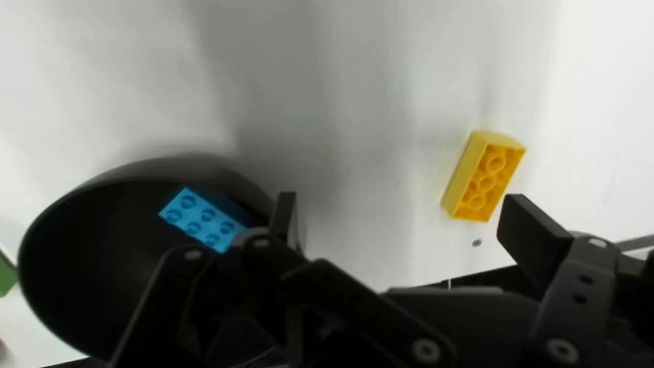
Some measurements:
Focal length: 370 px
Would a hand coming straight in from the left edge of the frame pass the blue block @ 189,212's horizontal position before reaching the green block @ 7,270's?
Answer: no
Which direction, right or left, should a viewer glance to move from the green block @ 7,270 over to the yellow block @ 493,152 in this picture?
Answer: right
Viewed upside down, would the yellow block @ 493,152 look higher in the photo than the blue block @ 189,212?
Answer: no
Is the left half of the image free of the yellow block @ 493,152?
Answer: yes
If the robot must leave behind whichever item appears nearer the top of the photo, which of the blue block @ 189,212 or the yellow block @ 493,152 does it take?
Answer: the blue block
